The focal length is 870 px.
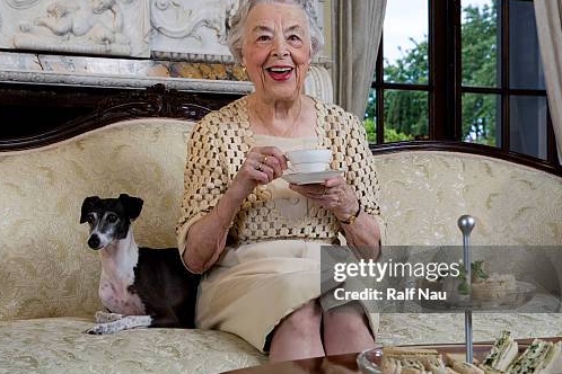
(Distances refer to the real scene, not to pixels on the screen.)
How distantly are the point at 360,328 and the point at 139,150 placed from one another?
95cm

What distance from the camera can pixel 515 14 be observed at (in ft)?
15.9

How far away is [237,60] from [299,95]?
0.72ft

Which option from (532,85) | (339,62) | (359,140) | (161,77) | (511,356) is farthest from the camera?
(532,85)

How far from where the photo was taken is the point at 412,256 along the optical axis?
2.64 metres

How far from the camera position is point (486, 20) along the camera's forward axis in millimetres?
4747

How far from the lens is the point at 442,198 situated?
276 cm

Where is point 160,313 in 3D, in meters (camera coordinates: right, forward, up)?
(-0.29, 2.12, -0.31)

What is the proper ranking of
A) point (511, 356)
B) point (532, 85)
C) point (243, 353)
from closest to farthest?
point (511, 356) → point (243, 353) → point (532, 85)

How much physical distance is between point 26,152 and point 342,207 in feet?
3.10

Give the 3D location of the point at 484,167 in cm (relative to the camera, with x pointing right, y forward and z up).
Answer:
(67, 289, 6)

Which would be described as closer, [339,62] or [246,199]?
[246,199]

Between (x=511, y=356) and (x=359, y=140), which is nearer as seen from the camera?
(x=511, y=356)

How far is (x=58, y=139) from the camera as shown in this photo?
247cm

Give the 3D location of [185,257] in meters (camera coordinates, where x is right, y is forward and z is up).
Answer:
(-0.23, 2.10, -0.17)

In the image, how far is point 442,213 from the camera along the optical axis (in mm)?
2730

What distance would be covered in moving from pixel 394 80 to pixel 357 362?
3.35 metres

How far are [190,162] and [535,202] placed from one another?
48.1 inches

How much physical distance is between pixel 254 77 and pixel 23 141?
0.70 meters

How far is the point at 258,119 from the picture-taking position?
88.6 inches

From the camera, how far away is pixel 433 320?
2259mm

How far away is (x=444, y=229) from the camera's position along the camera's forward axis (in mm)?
2707

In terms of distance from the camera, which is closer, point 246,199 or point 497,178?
point 246,199
